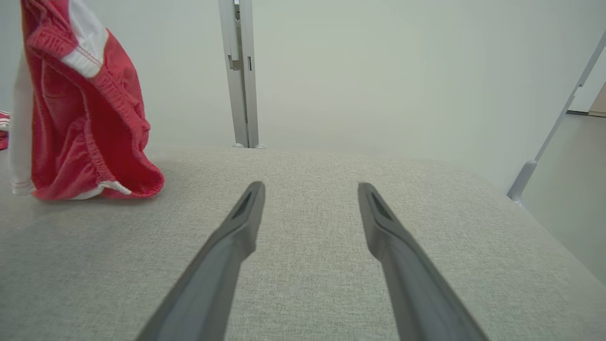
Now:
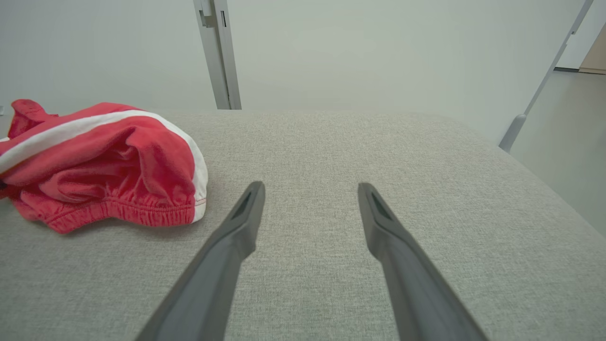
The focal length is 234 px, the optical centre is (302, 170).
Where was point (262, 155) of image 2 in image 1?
[283, 202]
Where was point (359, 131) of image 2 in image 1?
[374, 180]
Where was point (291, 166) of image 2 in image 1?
[311, 215]
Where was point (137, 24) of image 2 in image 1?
[170, 66]
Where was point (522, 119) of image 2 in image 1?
[533, 165]
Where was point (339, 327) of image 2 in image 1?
out of view
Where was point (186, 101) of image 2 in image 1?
[207, 135]
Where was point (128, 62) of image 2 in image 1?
[158, 99]
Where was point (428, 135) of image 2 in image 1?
[441, 186]
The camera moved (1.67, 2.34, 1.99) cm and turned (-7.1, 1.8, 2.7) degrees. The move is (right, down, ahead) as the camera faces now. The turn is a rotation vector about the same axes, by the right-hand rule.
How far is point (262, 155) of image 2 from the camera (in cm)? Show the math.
Match in image 1: (283, 202)
Lens distortion: small
Corrected for the turn = (283, 202) rotated by (7.1, -1.8, -2.7) degrees = (277, 174)
Disparity in y = 174 - 155 = 19 px
Pixels from centre = 174 - 170 = 4 px
Depth = (focal length × move down - pixels from centre × move ahead) / disparity = (234 × 2.34 - 4 × 1.99) / 19 = (547.56 - 7.96) / 19 = 539.6 / 19 = 28.4 cm
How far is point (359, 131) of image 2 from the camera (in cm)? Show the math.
Match in image 1: (374, 180)
Lens distortion: small
Corrected for the turn = (374, 180) rotated by (7.1, -1.8, -2.7) degrees = (366, 148)
Disparity in y = 148 - 131 = 17 px
Pixels from centre = 148 - 170 = -22 px
Depth = (focal length × move down - pixels from centre × move ahead) / disparity = (234 × 2.34 - (-22) × 1.99) / 17 = (547.56 - (-43.78)) / 17 = 591.34 / 17 = 34.8 cm
